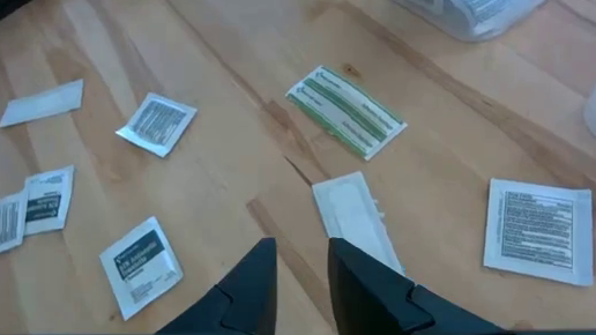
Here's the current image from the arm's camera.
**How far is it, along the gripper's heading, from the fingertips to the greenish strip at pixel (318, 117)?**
18.5 centimeters

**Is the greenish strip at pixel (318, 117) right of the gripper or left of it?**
Right

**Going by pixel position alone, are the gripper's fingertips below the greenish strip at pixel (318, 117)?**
Yes

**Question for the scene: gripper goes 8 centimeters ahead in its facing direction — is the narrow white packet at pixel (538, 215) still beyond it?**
Yes

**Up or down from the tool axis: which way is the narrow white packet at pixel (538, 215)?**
Down

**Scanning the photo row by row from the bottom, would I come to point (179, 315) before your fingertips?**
Yes

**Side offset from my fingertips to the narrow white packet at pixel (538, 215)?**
Right 14.2 centimeters

